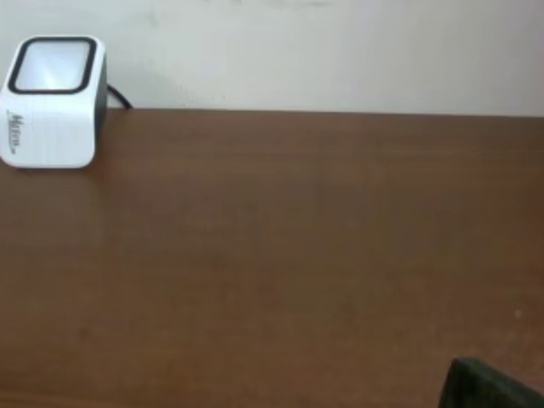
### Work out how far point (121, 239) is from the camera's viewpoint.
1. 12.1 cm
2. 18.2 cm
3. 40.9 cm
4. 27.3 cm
3.

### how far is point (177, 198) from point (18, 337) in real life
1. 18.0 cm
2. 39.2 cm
1.

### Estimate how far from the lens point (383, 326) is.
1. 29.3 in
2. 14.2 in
2.

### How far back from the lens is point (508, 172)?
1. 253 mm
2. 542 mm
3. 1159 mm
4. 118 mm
2.

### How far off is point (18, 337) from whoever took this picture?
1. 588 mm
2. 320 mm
2.

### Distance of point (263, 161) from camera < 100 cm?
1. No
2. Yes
2.

